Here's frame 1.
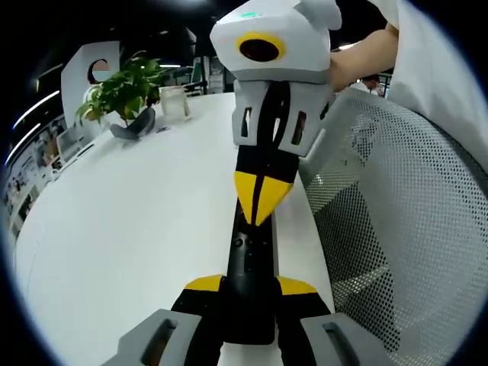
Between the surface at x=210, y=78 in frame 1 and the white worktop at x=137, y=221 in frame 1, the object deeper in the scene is the surface at x=210, y=78 in frame 1.
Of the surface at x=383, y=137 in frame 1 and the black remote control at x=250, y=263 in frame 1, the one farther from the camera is the surface at x=383, y=137 in frame 1.
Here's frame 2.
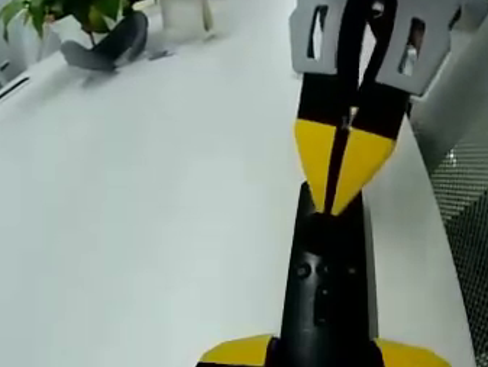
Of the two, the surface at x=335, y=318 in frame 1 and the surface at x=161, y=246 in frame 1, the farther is the surface at x=161, y=246 in frame 1.
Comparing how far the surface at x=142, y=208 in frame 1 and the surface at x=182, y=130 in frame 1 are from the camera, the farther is the surface at x=182, y=130 in frame 1.
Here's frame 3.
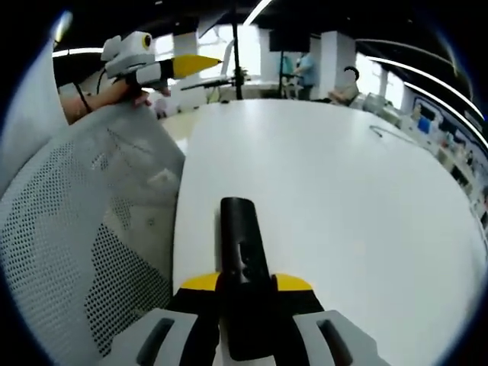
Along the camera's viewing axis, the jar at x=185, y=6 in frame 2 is 48.6 cm out.
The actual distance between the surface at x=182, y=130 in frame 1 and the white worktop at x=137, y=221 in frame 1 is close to 35.2 cm.
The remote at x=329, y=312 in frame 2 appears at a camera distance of 11.0 cm.
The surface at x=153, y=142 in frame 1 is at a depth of 37.1 cm.
